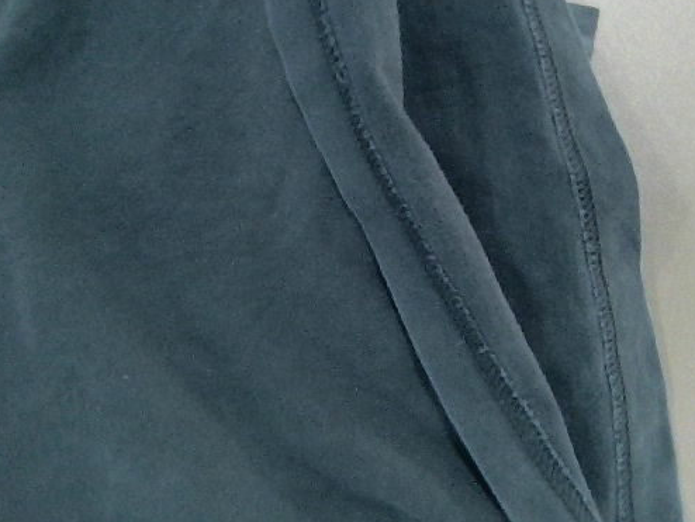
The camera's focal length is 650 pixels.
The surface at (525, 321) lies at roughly 20 cm from the camera.
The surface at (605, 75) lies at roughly 21 cm from the camera.
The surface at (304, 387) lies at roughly 21 cm from the camera.
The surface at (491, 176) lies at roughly 20 cm from the camera.
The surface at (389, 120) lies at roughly 20 cm from the camera.
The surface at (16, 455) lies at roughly 22 cm from the camera.
